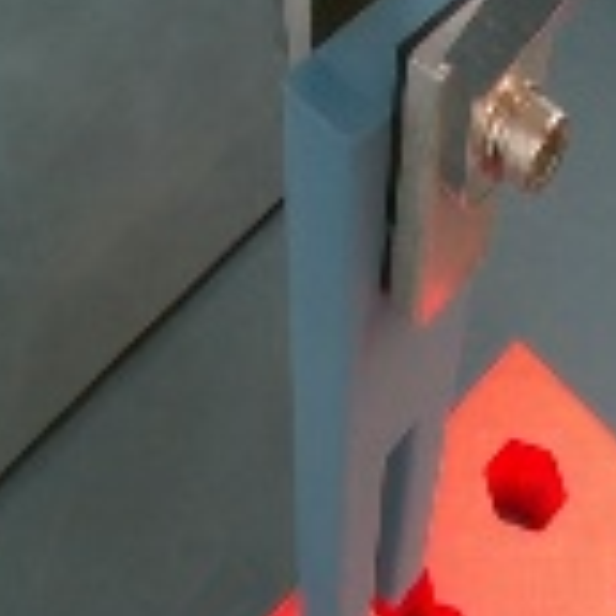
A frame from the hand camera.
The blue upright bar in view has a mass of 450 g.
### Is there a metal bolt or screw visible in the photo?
Yes, a shiny metal bolt or screw is visible.

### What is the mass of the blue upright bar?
450 g

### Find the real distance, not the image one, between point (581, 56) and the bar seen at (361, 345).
46.1 centimetres

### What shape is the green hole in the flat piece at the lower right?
It's red, not green, and roughly round.

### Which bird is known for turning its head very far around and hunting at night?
The owl

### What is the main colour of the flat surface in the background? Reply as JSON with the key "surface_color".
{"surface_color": "grey"}

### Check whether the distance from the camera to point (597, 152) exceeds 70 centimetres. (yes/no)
no

